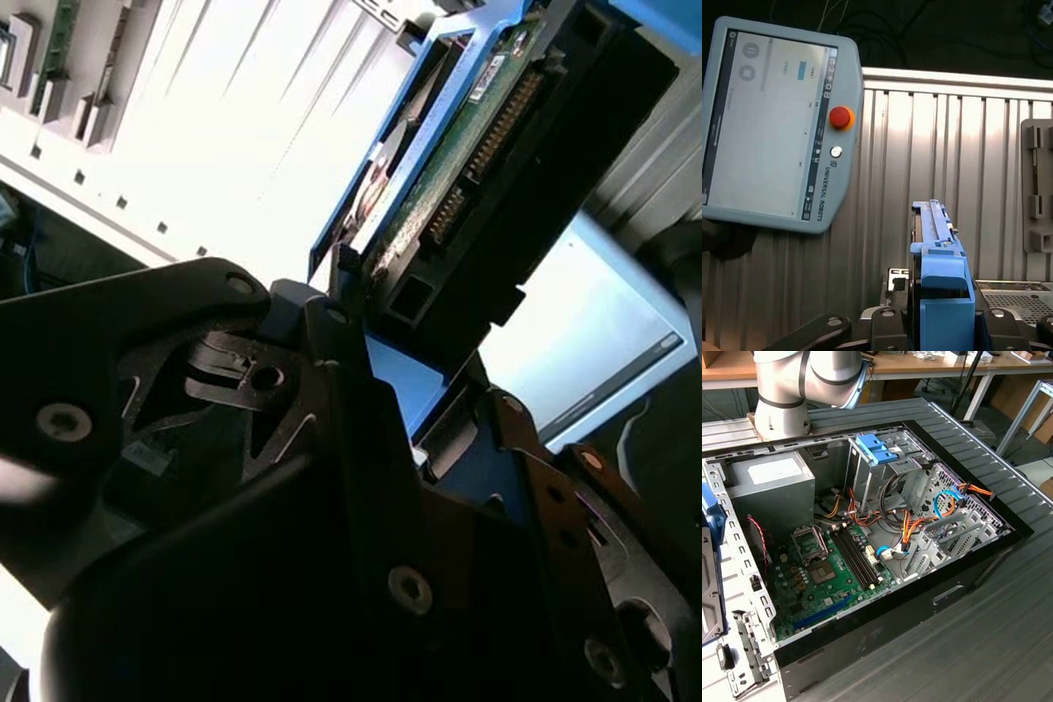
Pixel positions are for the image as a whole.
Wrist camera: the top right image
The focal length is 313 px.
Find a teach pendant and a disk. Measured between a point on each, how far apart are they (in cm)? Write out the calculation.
Teach pendant: at (769, 128), depth ≈ 45.5 cm
Disk: at (941, 294), depth ≈ 11.6 cm
Difference across the image ≈ 25.1 cm
Depth difference = 45.5 - 11.6 = 33.9 cm
Total distance = √(difference across the image² + depth difference²) = √(25.1² + 33.9²) = 42.2 cm
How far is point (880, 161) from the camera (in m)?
0.493
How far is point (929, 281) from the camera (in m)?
0.111
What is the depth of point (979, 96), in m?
0.510
